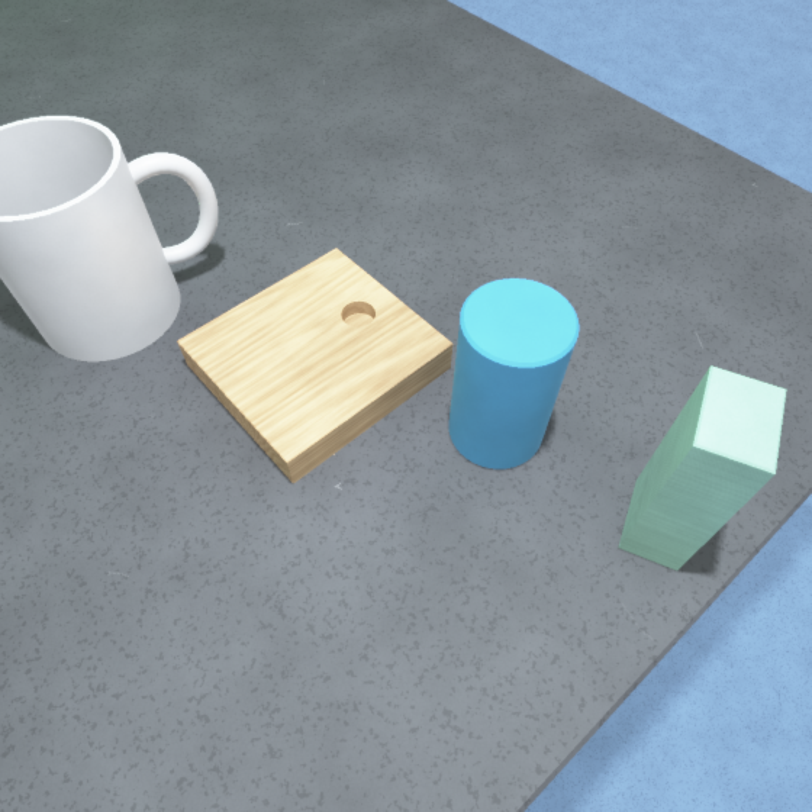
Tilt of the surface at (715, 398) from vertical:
89 deg
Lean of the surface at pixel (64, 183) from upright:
0 deg
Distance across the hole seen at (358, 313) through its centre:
19 millimeters
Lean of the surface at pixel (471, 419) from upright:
0 deg
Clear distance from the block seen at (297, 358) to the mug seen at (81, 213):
28 millimeters
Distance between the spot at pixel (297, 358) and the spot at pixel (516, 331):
122 millimeters
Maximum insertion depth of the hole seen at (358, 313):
10 millimeters
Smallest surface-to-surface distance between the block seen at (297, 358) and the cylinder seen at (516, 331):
20 millimeters
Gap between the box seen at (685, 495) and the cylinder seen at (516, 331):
48 millimeters
